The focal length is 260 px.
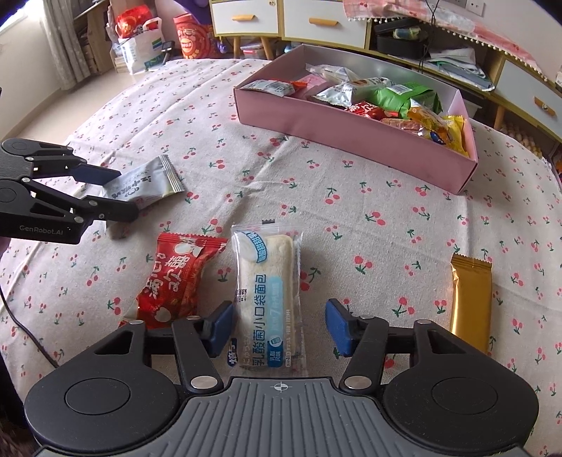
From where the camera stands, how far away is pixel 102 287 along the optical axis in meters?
0.17

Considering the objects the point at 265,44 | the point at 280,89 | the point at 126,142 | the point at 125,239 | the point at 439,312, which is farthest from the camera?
the point at 265,44

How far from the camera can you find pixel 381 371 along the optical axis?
0.06 m

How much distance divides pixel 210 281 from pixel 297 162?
0.13 metres

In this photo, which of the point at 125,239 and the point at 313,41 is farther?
the point at 313,41

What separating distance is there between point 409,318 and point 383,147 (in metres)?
0.15

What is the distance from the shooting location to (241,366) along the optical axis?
11.9 cm

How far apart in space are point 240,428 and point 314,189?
0.20 meters

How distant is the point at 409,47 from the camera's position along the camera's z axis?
68.6 centimetres

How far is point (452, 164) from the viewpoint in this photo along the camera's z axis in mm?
192

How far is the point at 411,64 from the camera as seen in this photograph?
743 millimetres

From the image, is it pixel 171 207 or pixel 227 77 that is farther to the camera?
pixel 227 77

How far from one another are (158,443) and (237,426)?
1.6 centimetres

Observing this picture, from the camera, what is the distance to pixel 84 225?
0.14 meters

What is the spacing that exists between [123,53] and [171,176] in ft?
6.05

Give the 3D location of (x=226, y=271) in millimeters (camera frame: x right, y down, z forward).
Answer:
(-39, 20, 177)

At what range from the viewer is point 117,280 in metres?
0.17

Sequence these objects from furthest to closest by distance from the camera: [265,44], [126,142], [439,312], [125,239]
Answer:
[265,44] → [126,142] → [125,239] → [439,312]

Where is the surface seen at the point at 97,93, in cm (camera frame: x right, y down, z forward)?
(-133.6, -107.4, 131.3)

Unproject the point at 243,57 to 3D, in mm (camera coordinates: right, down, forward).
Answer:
(-202, -965, 1111)

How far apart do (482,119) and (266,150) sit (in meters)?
1.19

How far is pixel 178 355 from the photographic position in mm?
68

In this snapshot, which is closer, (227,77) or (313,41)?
(227,77)
